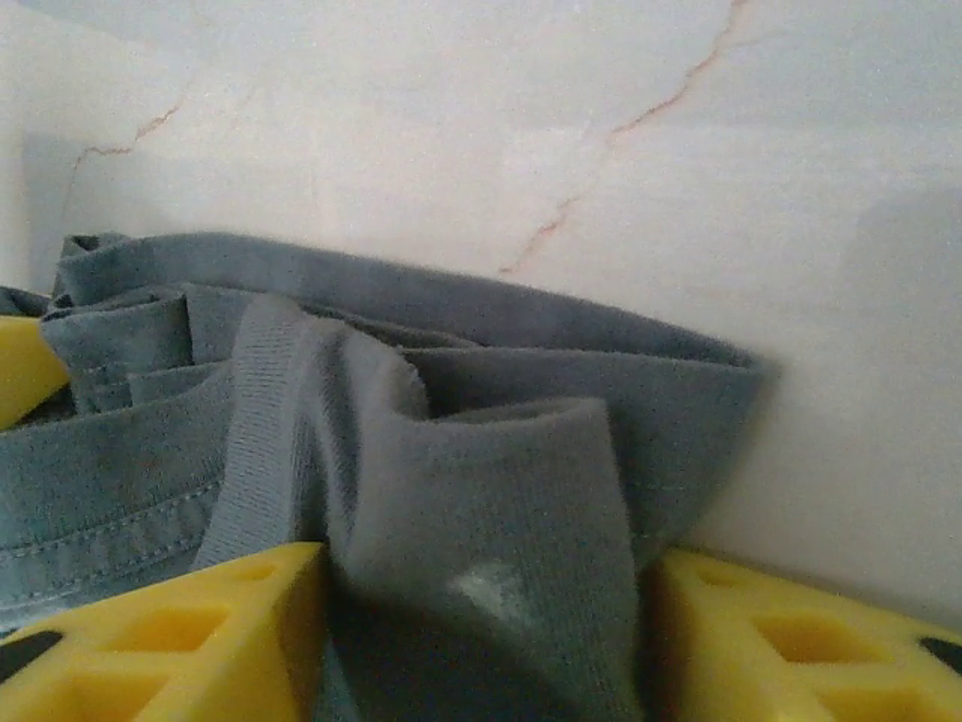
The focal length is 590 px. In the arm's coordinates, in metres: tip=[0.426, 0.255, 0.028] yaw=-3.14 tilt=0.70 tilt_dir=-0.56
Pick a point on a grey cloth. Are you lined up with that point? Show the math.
Grey cloth: at (496, 447)
Spot straight below the gripper: (486, 572)
Gap right in the picture ≈ 0.013 m
Gap up in the picture ≈ 0.026 m
Picture right, in the arm's axes = (cos(yaw), sin(yaw)) = (cos(-3.14), sin(-3.14)) = (-1.000, -0.002)
Picture up, in the arm's axes = (-sin(yaw), cos(yaw)) = (0.002, -1.000)
Move = gap right × picture right + gap up × picture up = 0.013 × (-1.000, -0.002) + 0.026 × (0.002, -1.000) = (-0.013, -0.026) m
New position = tip + move = (0.426, 0.255) + (-0.013, -0.026) = (0.413, 0.229) m
Distance to move = √((-0.013)² + (-0.026)²) = 0.029 m
Lined up (within 0.02 m)? 0.029 ≥ 0.02, so no
